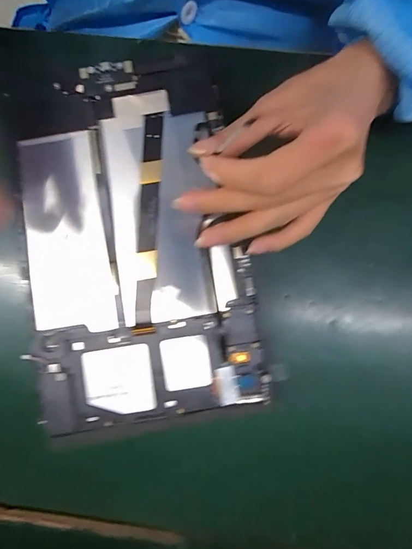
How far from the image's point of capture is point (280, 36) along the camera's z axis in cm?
35.7

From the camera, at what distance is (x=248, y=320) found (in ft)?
0.740

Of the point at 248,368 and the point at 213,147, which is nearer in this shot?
the point at 213,147

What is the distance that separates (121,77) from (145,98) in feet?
0.072

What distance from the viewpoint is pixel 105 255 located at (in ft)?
0.963

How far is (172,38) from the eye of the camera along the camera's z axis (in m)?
0.352

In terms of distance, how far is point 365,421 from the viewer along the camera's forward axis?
0.299 m

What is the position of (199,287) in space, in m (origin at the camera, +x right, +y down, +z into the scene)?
(-0.005, 0.008, 0.228)

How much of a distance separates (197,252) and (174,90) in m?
0.114

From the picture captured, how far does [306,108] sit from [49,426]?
242mm

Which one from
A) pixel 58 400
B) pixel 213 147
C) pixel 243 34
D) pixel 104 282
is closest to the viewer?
pixel 213 147

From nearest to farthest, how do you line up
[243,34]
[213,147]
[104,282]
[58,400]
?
[213,147], [58,400], [104,282], [243,34]

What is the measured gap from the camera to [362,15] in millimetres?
189

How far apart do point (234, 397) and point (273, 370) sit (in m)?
0.030

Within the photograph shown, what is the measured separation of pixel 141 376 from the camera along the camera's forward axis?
0.226 metres

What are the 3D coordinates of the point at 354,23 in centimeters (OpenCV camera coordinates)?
(8.4, -14.3, 19.2)

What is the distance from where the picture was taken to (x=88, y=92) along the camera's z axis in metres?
0.229

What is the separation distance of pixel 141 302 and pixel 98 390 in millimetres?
62

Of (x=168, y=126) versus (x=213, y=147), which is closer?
(x=213, y=147)

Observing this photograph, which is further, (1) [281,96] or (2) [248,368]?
(2) [248,368]

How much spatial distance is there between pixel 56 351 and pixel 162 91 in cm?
18.8

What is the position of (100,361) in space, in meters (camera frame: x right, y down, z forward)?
(-0.069, 0.055, 0.226)

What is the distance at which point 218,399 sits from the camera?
0.224 meters
